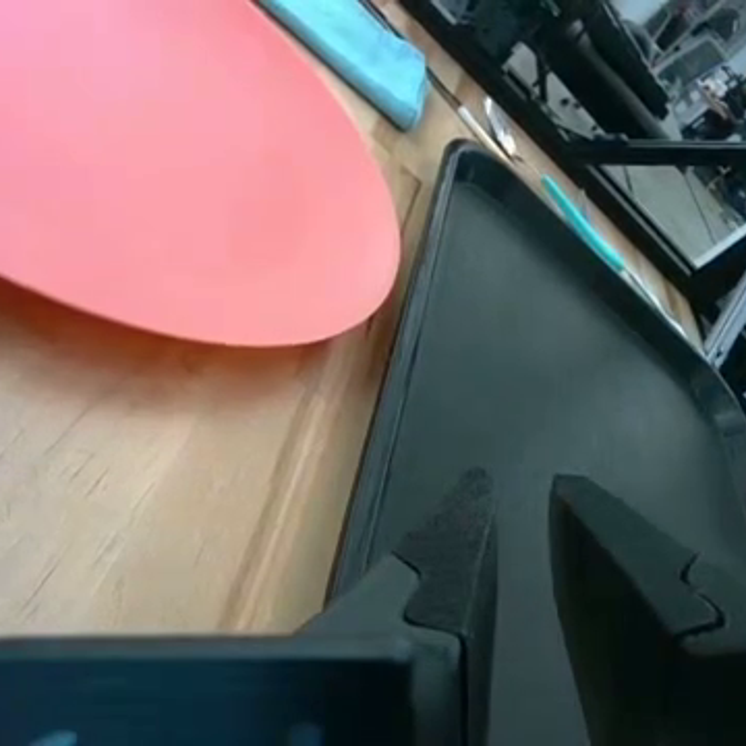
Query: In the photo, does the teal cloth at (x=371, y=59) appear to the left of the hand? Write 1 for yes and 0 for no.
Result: 1
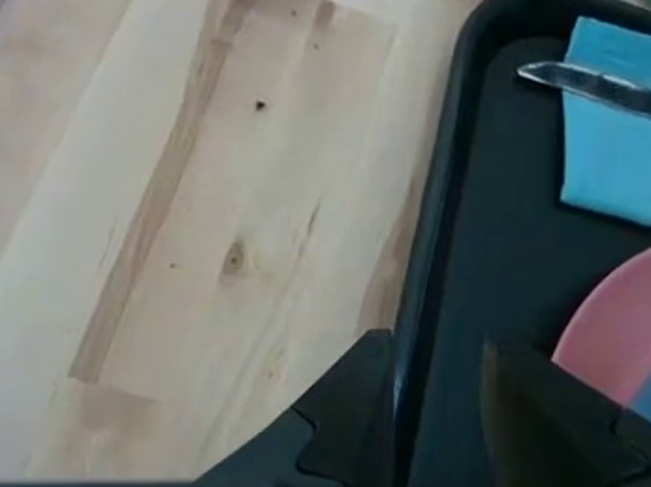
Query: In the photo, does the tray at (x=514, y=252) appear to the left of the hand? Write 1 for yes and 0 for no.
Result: 0
